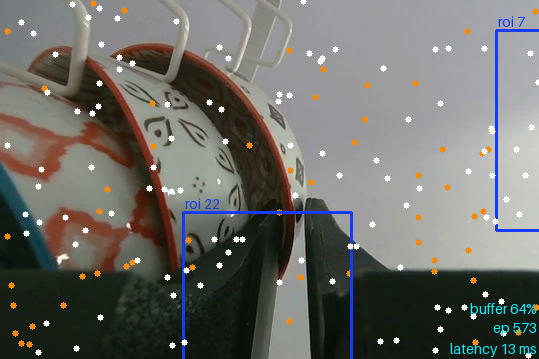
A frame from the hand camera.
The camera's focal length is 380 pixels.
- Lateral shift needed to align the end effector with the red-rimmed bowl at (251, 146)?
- Left: 0.5 inches.
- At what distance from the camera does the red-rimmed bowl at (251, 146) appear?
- 5.3 inches.
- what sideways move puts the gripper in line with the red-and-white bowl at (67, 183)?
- Left: 1.7 inches.
